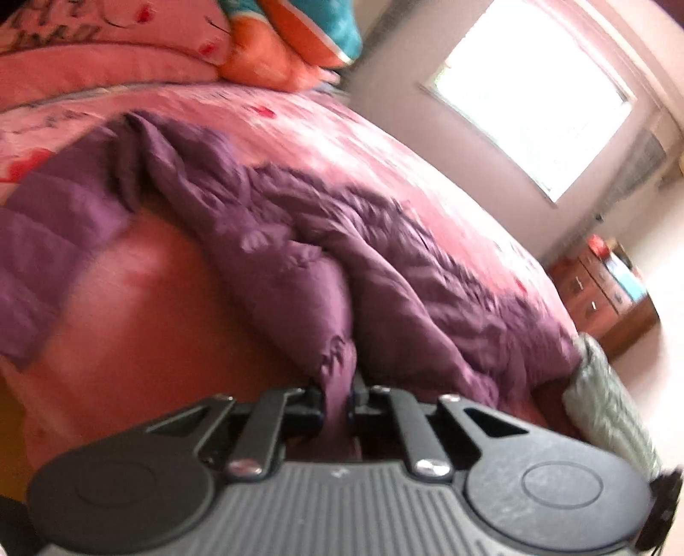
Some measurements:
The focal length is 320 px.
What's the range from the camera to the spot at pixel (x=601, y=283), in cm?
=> 157.4 centimetres
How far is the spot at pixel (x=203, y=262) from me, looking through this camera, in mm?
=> 267 millimetres
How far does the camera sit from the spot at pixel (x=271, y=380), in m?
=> 0.232 metres
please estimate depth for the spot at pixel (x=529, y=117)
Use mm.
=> 1861 millimetres
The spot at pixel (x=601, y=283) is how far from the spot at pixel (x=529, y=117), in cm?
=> 137.2 centimetres
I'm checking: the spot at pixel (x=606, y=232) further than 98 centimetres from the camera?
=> Yep
